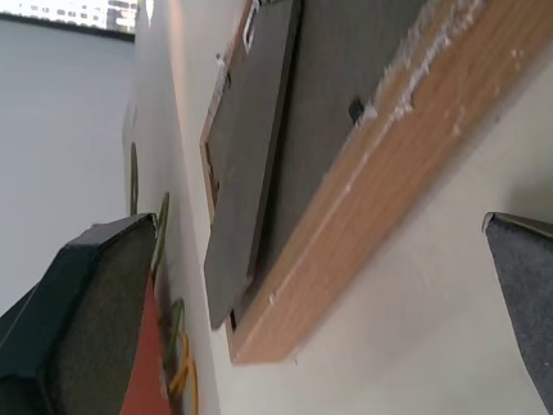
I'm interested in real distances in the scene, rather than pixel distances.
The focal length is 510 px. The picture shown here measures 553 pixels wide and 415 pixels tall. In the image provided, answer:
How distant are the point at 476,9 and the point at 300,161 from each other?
0.06 metres

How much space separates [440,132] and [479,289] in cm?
3.3

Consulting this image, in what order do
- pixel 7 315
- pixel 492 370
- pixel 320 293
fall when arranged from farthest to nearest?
pixel 320 293 → pixel 492 370 → pixel 7 315

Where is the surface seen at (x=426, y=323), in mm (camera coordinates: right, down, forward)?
(35, 27, 118)

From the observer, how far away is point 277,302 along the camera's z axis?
145 millimetres

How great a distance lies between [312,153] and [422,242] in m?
0.03

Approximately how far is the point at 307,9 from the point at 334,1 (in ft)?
0.07

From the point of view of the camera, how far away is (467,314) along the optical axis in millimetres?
106

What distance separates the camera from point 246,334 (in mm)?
162

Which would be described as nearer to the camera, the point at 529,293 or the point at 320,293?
the point at 529,293

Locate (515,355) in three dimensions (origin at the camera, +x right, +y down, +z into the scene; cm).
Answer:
(4.6, 2.8, 9.6)

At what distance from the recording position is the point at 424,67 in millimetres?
86

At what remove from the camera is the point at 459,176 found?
4.29 inches

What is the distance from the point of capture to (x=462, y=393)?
10.5 centimetres

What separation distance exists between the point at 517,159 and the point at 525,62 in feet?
0.06

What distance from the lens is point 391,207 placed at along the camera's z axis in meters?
0.12

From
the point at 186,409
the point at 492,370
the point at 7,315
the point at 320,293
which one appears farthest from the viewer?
the point at 186,409

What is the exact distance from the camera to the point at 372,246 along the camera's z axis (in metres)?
0.13

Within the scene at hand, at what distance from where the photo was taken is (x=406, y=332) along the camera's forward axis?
4.92 inches

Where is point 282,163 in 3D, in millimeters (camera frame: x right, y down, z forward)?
(2, -12, 141)

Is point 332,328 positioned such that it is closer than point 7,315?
No

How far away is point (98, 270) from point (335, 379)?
0.11m
